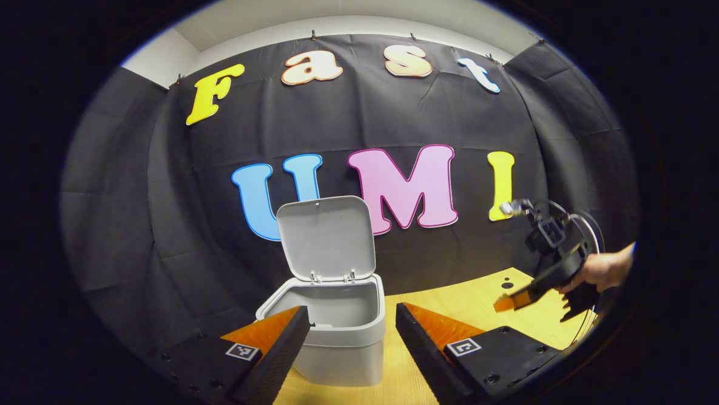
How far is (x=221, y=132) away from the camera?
0.569 m

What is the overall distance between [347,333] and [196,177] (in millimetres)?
829

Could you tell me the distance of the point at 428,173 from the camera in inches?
23.87

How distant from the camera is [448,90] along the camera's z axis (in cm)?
56.6

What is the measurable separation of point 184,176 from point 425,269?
1.101m

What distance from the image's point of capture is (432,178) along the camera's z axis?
608 mm

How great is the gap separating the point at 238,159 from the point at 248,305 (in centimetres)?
74.6

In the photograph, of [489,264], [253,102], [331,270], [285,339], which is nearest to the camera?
[285,339]

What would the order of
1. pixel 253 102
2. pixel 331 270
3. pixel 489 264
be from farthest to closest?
pixel 489 264 > pixel 253 102 > pixel 331 270

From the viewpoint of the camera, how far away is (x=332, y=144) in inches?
23.76

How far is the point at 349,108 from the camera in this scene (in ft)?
1.905

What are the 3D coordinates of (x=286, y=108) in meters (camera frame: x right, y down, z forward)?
(-0.252, -0.383, 0.576)

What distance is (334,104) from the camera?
0.579m

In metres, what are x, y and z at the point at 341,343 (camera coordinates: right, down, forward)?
(-0.022, 0.232, 0.211)

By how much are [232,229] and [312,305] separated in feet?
1.565

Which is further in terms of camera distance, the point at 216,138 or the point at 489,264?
the point at 489,264

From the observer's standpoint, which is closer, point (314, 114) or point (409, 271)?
point (314, 114)

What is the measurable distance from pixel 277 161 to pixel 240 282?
2.011 feet

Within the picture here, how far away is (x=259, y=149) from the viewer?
23.31 inches

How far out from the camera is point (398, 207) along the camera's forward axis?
0.631 meters

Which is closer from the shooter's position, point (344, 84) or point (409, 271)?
point (344, 84)

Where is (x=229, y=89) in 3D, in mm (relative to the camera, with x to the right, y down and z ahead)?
(-535, -557, 542)

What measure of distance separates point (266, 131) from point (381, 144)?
40.3 centimetres
